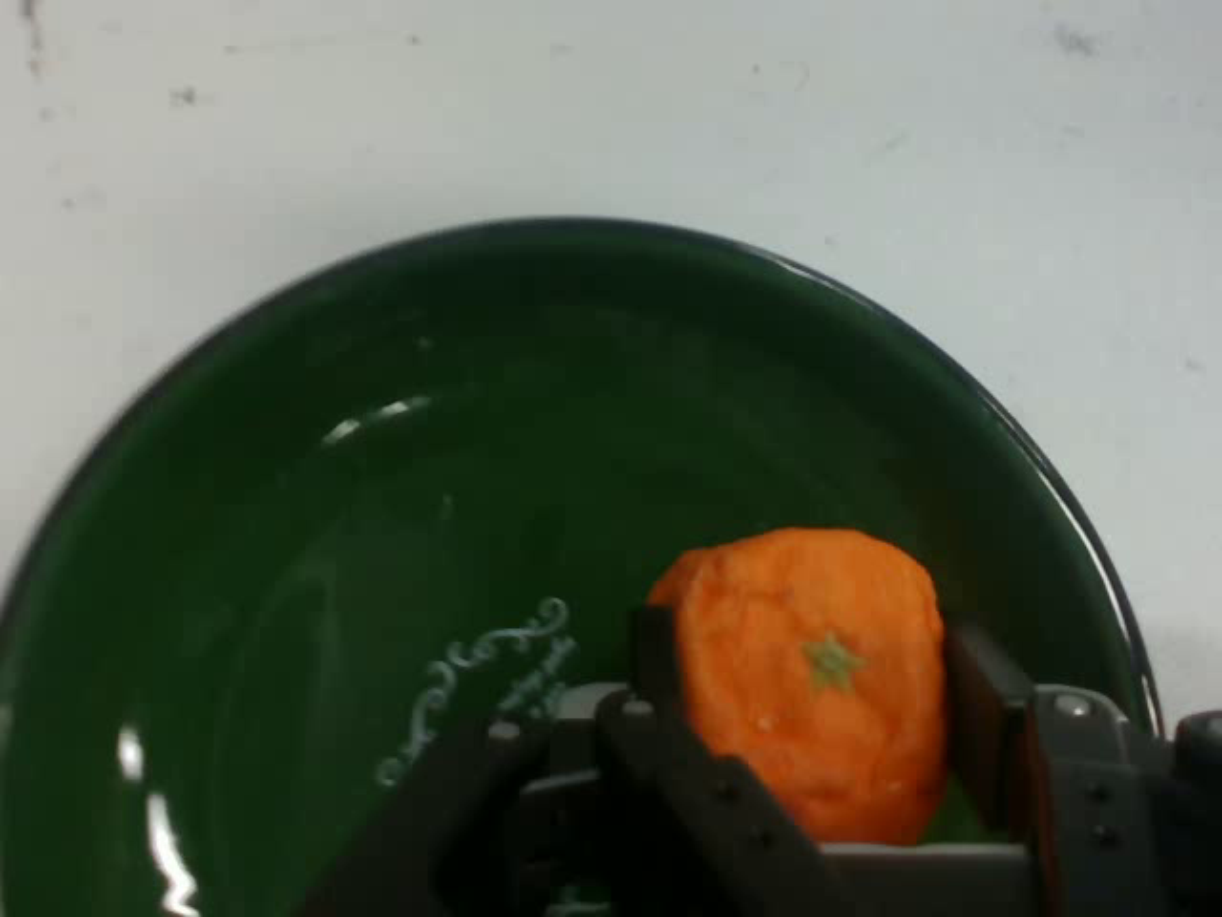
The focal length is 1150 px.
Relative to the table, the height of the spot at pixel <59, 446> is 0.000 meters.
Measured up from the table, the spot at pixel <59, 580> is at 0.030 meters.
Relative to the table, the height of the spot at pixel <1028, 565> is 0.019 meters.
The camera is 0.248 meters above the table.
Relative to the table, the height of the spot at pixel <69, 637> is 0.026 meters.
